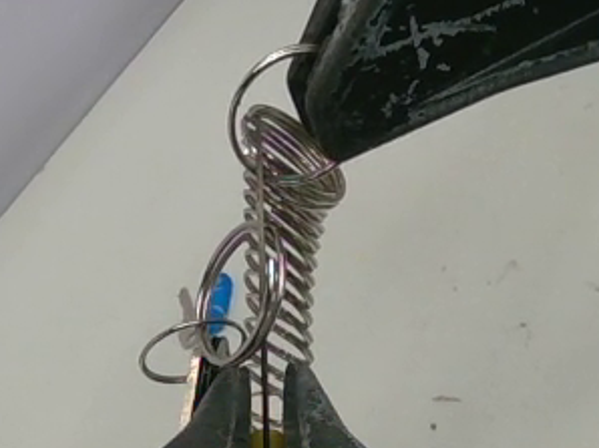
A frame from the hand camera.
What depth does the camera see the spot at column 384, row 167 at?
0.539 meters
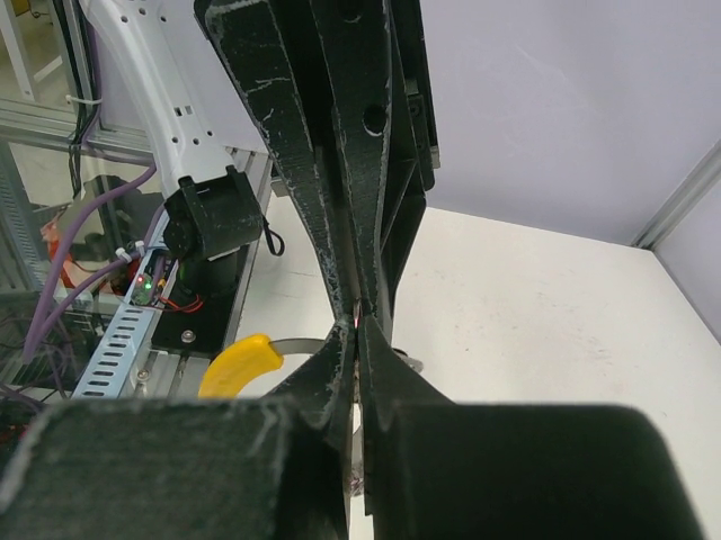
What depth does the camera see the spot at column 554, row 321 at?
0.607 meters
